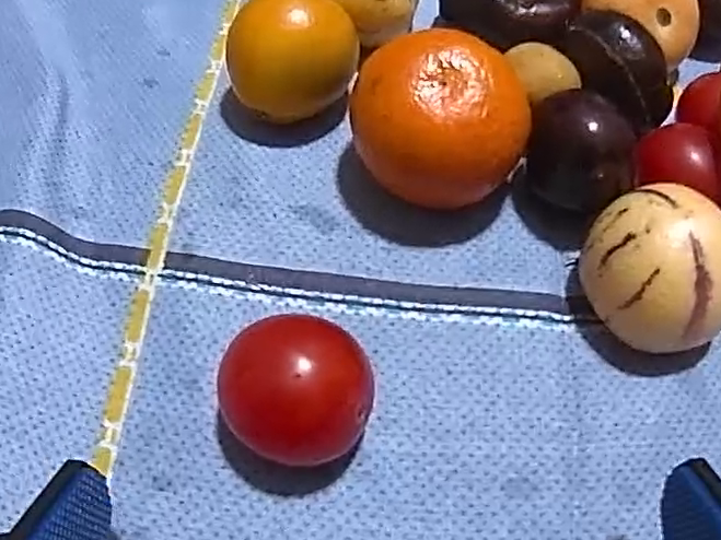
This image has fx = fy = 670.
1. If only the right half of the picture were kept, would the cherry tomato at (670, 154) be cropped out?
no
2. After swapping the positions of the red tomato at (293, 382) and the cherry tomato at (670, 154) in an editor, which side of the red tomato at (293, 382) is the cherry tomato at (670, 154) on, right or left?
left
